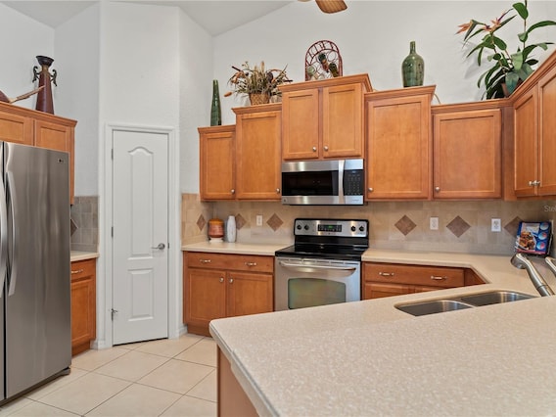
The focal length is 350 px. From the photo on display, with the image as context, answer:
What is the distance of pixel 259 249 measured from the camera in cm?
329

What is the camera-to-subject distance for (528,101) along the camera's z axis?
7.73ft

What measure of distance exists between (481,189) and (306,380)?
276 cm

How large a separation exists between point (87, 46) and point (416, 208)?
3.41 m

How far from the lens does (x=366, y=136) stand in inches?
121

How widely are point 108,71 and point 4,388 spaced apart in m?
2.60

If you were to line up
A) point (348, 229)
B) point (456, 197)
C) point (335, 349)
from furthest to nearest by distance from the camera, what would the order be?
point (348, 229) > point (456, 197) > point (335, 349)

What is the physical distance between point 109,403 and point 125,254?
4.31 feet

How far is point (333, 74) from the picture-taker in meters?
3.21

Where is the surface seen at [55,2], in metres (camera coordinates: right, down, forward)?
(-2.02, -1.87, 3.12)

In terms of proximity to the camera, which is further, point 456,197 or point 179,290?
point 179,290

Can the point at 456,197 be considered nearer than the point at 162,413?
No

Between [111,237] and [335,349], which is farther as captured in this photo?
[111,237]

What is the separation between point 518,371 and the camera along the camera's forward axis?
63 cm

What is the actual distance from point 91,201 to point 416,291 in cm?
288

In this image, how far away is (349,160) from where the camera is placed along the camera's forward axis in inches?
120

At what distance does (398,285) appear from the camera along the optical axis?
2746 mm

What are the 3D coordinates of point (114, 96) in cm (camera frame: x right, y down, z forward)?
(-152, -103, 319)

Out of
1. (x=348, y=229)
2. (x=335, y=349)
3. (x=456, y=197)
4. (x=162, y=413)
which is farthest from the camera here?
(x=348, y=229)

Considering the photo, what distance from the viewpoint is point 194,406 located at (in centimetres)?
225

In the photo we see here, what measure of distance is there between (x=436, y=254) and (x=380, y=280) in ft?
1.99

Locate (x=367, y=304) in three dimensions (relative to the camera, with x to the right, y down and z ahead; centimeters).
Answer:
(35, 38, 141)

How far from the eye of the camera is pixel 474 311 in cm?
102
